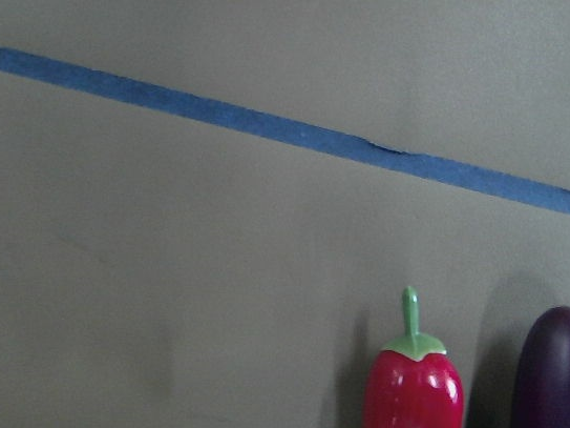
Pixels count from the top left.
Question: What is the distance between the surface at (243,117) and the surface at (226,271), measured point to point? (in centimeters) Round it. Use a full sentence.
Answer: The surface at (243,117) and the surface at (226,271) are 6 centimetres apart.

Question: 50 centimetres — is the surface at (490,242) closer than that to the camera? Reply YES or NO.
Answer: YES

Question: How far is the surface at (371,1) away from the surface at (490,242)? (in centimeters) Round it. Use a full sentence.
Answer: The real-world distance between the surface at (371,1) and the surface at (490,242) is approximately 11 centimetres.

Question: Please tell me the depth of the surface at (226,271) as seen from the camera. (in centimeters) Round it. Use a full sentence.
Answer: In this image, the depth of the surface at (226,271) is roughly 19 centimetres.

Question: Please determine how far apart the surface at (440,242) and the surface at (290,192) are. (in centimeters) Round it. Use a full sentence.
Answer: In the real scene, the surface at (440,242) and the surface at (290,192) are separated by 6 centimetres, point to point.

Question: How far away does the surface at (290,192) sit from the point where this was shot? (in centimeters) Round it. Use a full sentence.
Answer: From where the picture was taken, the surface at (290,192) is about 20 centimetres away.

